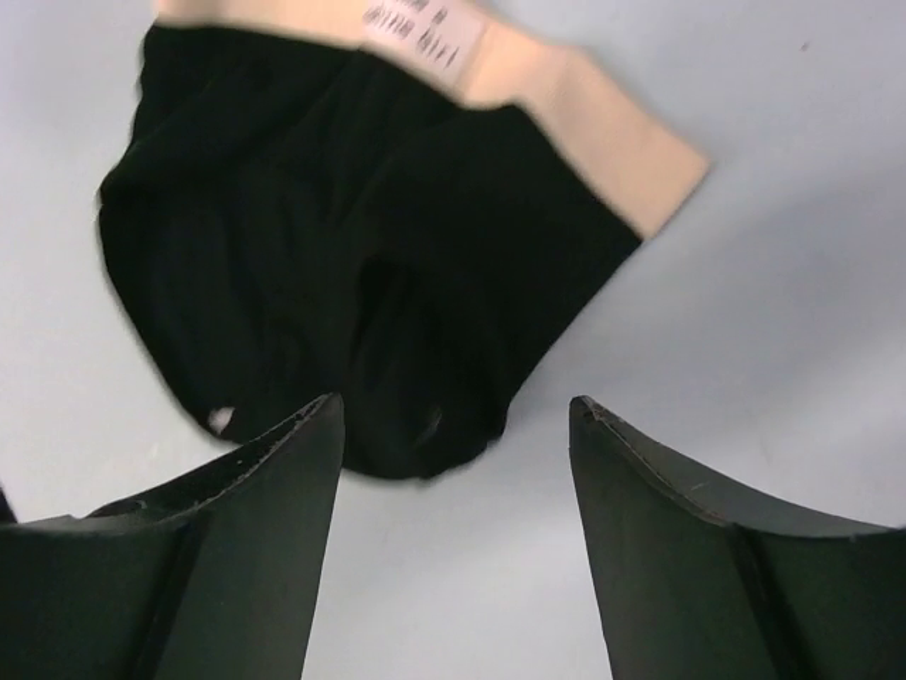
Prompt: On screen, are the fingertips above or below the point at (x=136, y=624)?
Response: above

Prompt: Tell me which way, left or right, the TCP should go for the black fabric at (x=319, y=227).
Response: left

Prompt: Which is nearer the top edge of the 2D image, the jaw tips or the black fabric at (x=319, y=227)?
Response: the black fabric at (x=319, y=227)

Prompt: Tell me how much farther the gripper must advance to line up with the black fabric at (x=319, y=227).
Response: 0.122 metres

